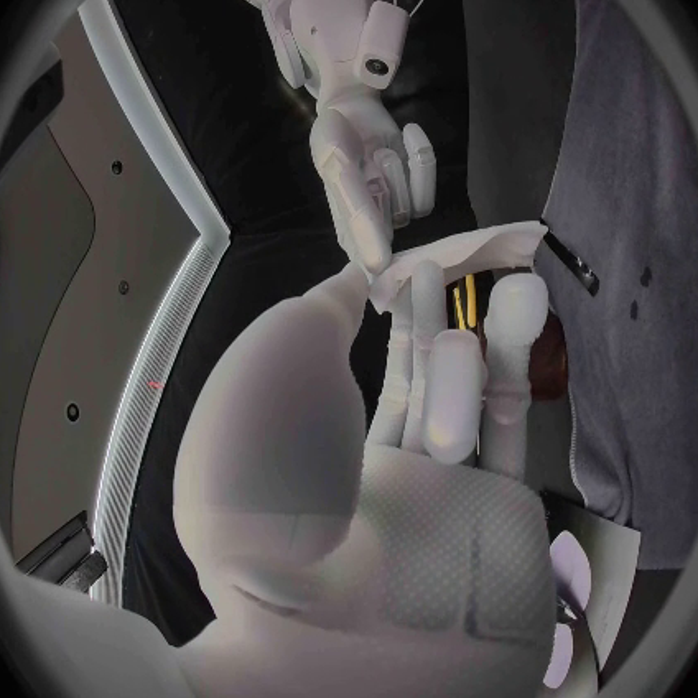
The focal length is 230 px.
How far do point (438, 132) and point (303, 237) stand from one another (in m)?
0.719

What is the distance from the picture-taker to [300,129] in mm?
769

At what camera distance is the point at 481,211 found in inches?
16.54

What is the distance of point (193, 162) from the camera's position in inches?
37.28

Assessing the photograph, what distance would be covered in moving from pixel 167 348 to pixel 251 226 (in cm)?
73.9

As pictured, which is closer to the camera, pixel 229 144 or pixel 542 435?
pixel 542 435

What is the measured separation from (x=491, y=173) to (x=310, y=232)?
0.860m

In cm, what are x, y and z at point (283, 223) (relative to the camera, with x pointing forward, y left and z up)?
(109.0, 34.8, 53.4)

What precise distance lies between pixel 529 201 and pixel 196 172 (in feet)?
5.013

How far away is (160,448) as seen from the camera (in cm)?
91.1

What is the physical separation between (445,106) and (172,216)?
1415 millimetres

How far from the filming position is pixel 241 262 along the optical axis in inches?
44.29

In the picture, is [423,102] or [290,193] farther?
[290,193]

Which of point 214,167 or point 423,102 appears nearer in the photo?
point 423,102

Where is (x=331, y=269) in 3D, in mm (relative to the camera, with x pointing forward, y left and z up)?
(926, 74, 272)

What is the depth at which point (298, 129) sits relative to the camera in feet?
2.527

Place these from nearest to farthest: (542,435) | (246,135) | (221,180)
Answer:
(542,435)
(246,135)
(221,180)

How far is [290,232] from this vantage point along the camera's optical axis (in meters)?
1.071

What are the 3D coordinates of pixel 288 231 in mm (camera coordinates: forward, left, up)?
(1080, 314, 489)

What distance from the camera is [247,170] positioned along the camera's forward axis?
0.947 meters

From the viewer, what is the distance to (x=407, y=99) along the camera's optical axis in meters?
0.629

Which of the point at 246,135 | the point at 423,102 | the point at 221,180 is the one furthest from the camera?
the point at 221,180

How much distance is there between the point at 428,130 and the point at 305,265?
27.73 inches
